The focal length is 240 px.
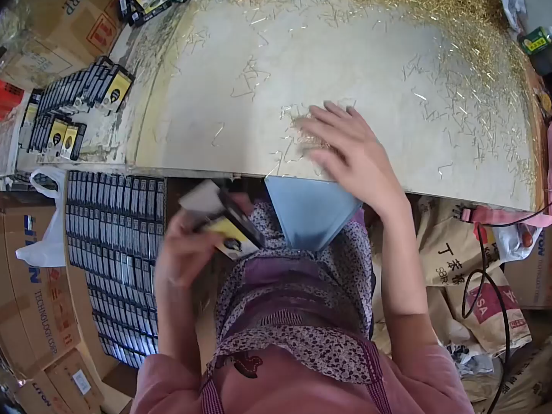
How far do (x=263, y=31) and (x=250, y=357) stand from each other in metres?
0.46

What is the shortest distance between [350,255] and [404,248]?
0.23 m

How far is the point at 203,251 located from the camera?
0.28 metres

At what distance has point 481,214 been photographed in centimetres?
40.7

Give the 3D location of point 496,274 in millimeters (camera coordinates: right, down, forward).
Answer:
(920, 296, 631)

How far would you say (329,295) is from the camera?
40.4cm

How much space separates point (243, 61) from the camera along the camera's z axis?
0.32 metres

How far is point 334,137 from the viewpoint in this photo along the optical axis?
10.37 inches

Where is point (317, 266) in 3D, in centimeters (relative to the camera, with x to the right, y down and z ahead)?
(8.7, 12.8, 48.9)

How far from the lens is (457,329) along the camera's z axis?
606 mm

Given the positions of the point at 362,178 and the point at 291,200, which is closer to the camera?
the point at 362,178

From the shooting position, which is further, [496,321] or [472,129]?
[496,321]

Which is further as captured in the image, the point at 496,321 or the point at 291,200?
the point at 496,321

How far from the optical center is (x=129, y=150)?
328 mm

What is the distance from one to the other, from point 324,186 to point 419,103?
0.21 meters

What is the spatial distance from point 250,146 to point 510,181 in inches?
19.14

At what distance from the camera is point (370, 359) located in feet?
0.68

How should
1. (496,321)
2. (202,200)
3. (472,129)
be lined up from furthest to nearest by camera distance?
(496,321) > (472,129) > (202,200)

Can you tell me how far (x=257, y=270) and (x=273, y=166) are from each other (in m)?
0.23

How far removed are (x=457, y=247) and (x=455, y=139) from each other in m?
0.36

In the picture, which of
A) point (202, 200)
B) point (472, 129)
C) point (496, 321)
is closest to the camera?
point (202, 200)

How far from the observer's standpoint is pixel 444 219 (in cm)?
51.6

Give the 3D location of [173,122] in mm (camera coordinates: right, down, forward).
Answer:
(-161, -127, 322)
